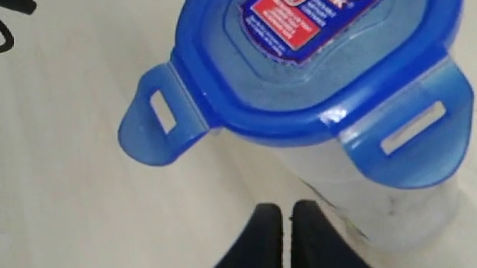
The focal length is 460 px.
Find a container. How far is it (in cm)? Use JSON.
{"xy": [315, 33], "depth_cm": 12.5}
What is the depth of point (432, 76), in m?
0.112
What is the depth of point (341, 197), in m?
0.184
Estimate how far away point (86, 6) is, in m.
0.487
